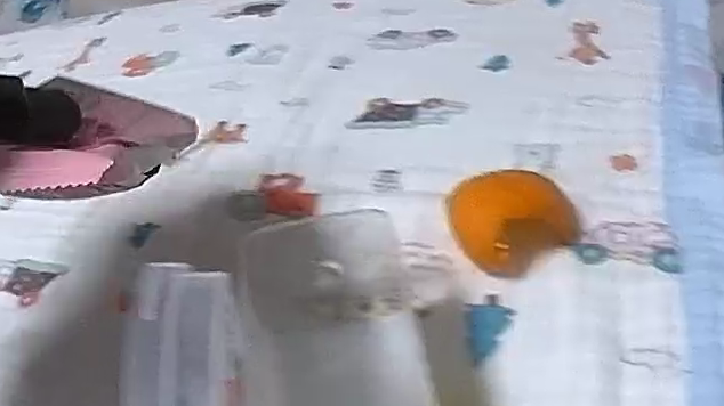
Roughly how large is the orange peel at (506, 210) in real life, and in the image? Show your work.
Physical size ≈ 3.9 cm
Edges: (484, 172), (537, 261)
Size in the image = √((537 − 484)² + (261 − 172)²) = 104 px
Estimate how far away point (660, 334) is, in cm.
21.9
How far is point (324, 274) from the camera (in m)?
0.252
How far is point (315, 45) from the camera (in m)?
0.434
